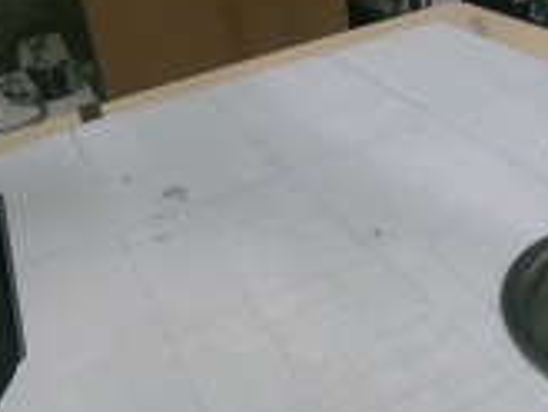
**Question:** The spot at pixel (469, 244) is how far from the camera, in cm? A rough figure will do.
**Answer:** 41 cm

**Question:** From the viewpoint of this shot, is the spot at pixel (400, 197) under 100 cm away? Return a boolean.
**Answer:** true

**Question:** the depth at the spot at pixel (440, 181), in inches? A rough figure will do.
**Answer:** 19 in

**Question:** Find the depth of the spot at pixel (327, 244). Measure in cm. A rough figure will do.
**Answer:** 43 cm

